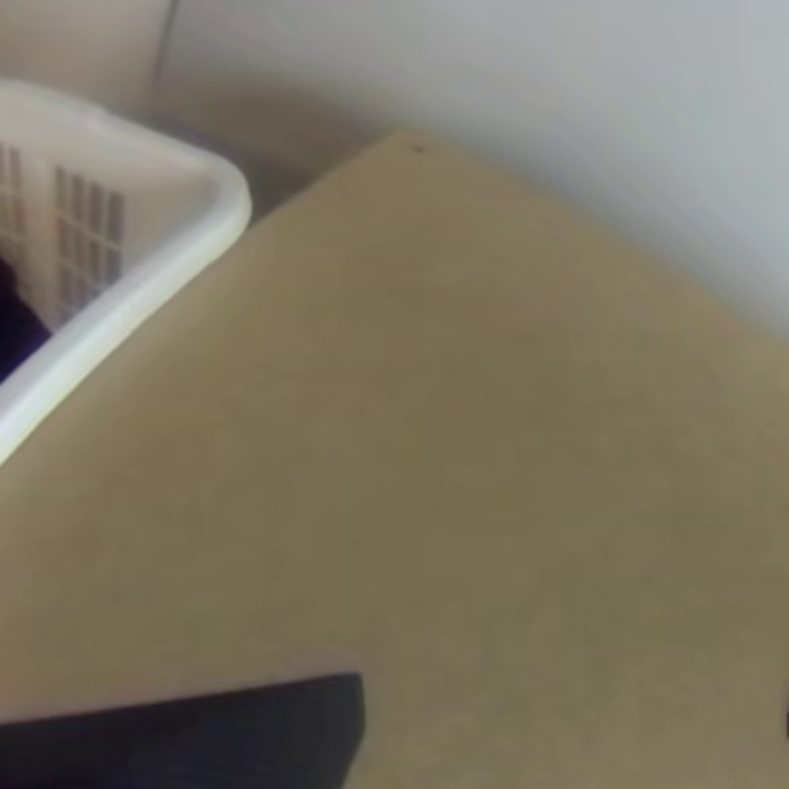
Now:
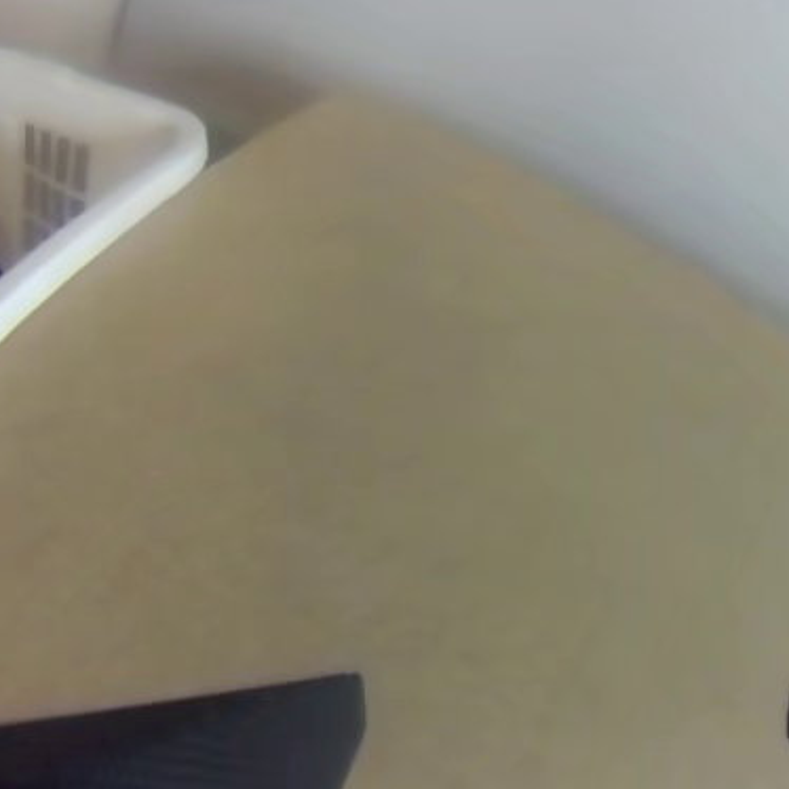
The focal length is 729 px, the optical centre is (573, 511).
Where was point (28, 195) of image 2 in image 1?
[62, 240]
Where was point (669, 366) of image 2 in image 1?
[753, 450]
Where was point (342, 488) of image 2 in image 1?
[404, 615]
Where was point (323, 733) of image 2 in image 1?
on the gripper
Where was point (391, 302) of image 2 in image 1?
[455, 388]
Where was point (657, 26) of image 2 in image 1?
[734, 64]
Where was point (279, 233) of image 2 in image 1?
[331, 305]
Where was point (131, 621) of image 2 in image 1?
hidden
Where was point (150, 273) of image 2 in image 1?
[188, 355]
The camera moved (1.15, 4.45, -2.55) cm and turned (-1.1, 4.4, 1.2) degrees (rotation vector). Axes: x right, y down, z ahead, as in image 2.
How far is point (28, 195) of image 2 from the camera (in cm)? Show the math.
Same point in image 1: (62, 240)
Lens distortion: too large to triangulate
Depth ≈ 38.2 cm
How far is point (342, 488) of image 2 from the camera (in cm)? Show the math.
Same point in image 1: (404, 615)
Lens distortion: too large to triangulate
Depth ≈ 28.4 cm
